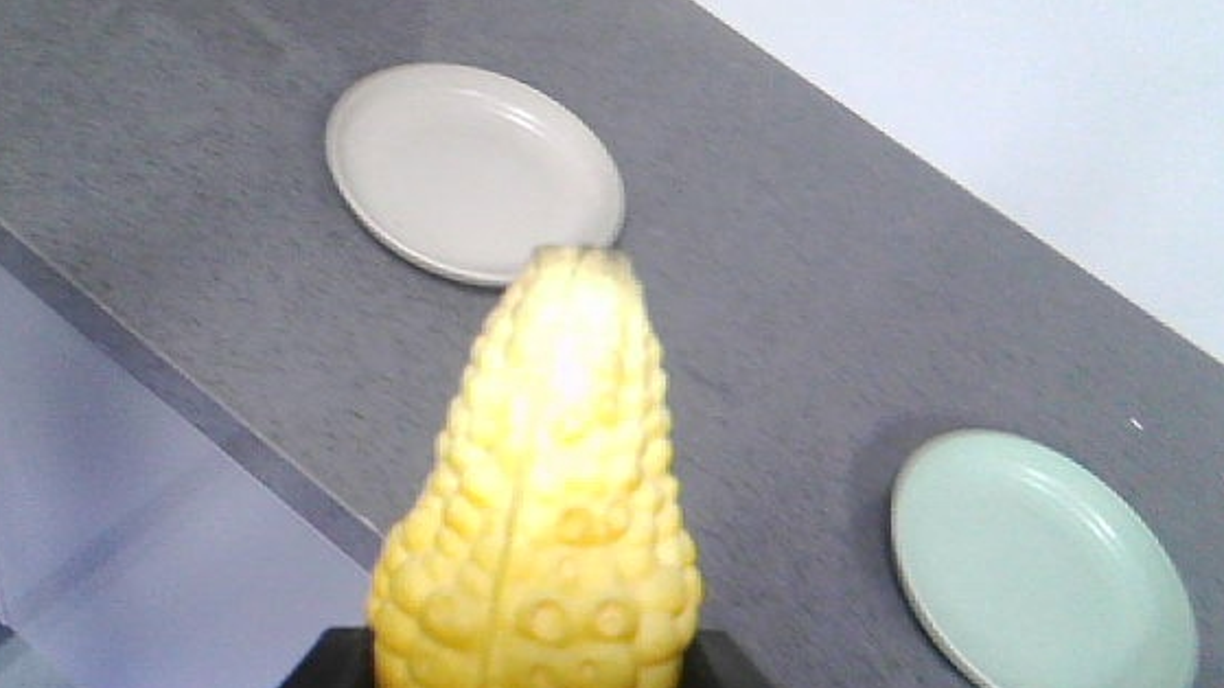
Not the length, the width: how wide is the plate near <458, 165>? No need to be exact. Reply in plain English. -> I'd put it at 8 inches.
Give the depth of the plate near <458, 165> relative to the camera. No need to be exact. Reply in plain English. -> 28 inches, roughly.
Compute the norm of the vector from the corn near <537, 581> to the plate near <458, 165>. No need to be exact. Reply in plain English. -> Around 26 inches, point to point.
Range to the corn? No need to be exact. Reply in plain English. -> That's 4 inches.
